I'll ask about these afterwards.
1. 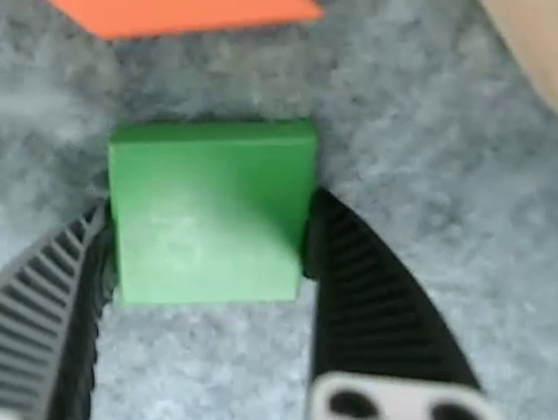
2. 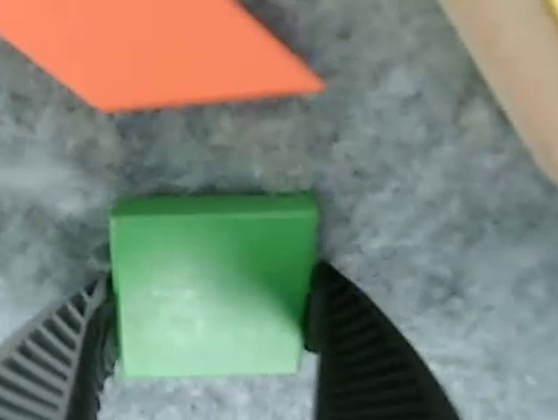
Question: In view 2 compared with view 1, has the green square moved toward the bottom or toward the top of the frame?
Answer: toward the bottom

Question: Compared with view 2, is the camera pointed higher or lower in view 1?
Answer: lower

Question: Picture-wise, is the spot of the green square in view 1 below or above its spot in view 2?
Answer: above

